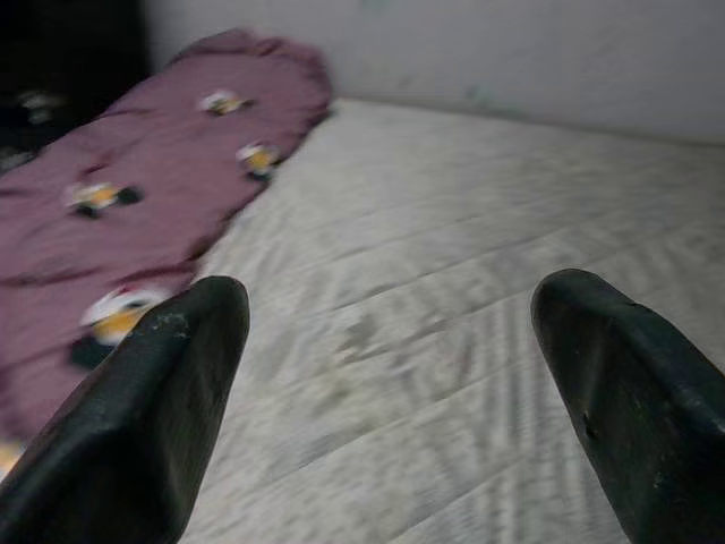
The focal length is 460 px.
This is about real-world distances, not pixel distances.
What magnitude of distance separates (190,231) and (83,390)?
671 millimetres

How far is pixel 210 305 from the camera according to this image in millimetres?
80

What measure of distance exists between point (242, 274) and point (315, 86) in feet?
2.210

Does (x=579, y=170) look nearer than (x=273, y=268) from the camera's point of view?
No

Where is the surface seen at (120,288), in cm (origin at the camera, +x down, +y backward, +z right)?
(1.8, -58.0, -31.0)

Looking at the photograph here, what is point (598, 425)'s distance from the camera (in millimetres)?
76

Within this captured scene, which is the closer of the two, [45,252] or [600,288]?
[600,288]

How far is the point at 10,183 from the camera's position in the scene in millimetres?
795

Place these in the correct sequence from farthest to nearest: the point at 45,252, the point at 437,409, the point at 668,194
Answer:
the point at 668,194
the point at 45,252
the point at 437,409

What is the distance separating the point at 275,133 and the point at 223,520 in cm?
78.0

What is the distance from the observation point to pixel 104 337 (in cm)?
52.2

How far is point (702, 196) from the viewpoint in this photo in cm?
92.2

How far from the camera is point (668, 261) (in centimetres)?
74.4

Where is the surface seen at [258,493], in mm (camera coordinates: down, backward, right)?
(196, -411, -96)

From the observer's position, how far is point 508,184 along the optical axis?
0.914 m

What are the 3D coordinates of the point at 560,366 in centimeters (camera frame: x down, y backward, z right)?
(1.8, -9.1, 3.8)

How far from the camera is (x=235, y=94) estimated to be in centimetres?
109.6

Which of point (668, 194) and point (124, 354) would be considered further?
point (668, 194)

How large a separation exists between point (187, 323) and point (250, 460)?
0.408 m

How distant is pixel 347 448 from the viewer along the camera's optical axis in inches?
17.69

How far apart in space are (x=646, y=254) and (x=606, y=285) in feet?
2.579

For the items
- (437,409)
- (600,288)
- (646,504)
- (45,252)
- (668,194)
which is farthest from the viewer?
(668,194)
